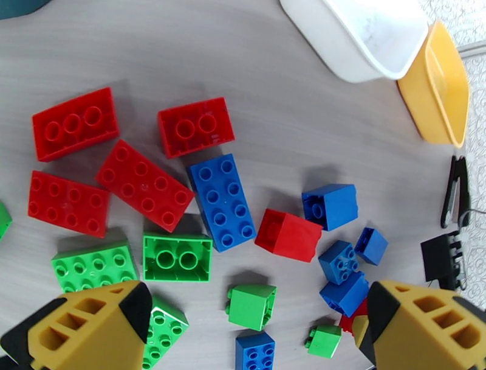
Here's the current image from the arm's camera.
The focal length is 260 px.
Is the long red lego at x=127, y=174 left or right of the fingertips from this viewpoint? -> left
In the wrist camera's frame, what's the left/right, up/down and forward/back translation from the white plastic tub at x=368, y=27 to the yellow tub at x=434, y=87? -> 2.6 in to the right; 3.8 in down; 1.6 in back
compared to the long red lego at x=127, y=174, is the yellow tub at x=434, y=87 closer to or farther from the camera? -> farther
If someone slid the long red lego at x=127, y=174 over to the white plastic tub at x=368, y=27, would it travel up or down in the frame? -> up
